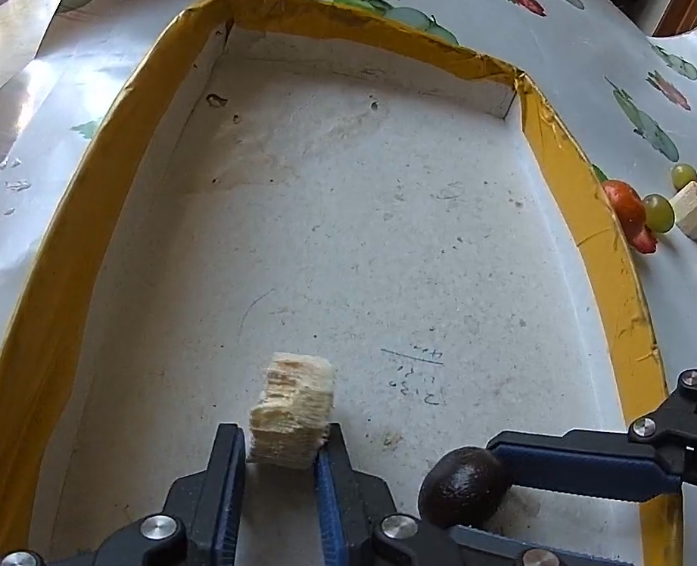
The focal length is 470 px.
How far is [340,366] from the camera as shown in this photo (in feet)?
0.483

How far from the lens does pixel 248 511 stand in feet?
0.372

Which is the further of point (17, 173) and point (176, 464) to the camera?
point (17, 173)

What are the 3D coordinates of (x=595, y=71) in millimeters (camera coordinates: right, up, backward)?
(237, 198, -359)

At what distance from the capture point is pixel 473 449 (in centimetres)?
11.8

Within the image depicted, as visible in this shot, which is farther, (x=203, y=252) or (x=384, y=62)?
(x=384, y=62)

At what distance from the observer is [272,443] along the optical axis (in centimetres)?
10.7

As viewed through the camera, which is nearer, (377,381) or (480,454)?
(480,454)

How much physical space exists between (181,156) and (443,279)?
12.1cm

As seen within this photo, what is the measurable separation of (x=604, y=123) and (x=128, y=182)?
34.0cm

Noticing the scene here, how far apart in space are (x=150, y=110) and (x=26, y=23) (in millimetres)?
325

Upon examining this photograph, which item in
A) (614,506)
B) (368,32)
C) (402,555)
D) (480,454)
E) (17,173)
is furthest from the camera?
(368,32)

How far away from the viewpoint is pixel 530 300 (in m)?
0.186

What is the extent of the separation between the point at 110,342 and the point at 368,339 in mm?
85

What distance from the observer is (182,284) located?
15.0 centimetres

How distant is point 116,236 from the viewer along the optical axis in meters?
0.144

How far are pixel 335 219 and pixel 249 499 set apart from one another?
11.2 cm

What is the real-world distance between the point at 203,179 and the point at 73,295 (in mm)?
84

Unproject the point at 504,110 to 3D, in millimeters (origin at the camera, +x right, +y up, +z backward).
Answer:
(99, 107, -264)

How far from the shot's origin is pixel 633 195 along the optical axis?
219 mm

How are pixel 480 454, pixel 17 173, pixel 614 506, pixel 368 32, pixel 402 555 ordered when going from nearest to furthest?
pixel 402 555, pixel 480 454, pixel 614 506, pixel 17 173, pixel 368 32

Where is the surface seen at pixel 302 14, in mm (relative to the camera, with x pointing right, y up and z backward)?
(-20, 150, -228)

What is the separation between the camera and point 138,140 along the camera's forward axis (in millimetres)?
151
